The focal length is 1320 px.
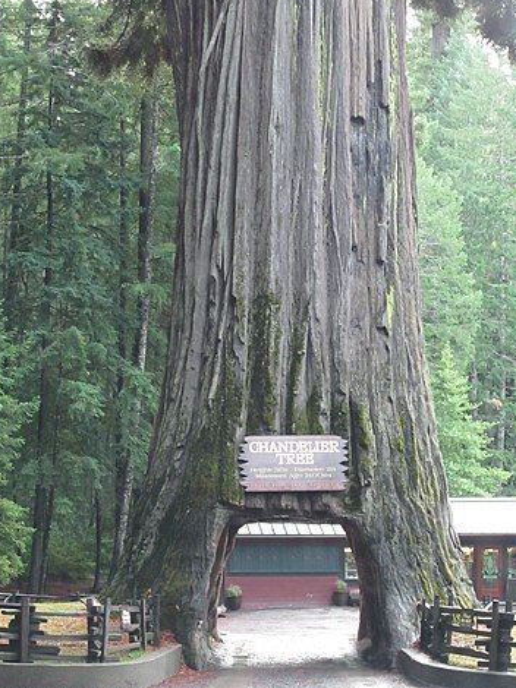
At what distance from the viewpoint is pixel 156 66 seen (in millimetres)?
21896

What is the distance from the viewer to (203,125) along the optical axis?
17586 millimetres

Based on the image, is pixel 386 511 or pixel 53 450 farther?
pixel 53 450

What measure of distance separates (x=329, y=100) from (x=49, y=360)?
13750 mm

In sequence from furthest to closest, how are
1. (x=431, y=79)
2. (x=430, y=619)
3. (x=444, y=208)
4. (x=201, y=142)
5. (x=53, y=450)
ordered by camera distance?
(x=431, y=79), (x=444, y=208), (x=53, y=450), (x=201, y=142), (x=430, y=619)

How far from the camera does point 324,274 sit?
1680cm

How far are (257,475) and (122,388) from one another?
48.4 feet

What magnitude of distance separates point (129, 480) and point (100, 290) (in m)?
4.39

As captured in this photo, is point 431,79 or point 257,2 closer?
point 257,2

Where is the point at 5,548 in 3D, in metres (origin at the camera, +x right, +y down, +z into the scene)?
(-4.60, 3.72, 24.12)

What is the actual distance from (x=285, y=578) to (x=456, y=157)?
67.4 ft

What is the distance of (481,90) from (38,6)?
18302 mm

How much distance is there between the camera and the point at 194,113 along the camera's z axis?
58.5ft

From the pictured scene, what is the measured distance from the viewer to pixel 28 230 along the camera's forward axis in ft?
101

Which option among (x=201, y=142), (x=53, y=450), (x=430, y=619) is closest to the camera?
(x=430, y=619)

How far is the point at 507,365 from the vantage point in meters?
44.2

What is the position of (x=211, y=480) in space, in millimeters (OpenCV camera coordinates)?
(-558, 1657, 15968)

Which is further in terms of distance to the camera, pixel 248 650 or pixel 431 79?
pixel 431 79

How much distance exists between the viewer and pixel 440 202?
41930 mm

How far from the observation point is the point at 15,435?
98.9 feet

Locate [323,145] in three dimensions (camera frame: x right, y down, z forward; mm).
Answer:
(846, -2575, 17092)

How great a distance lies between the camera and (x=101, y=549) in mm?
32549

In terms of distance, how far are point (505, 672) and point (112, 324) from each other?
19639 mm
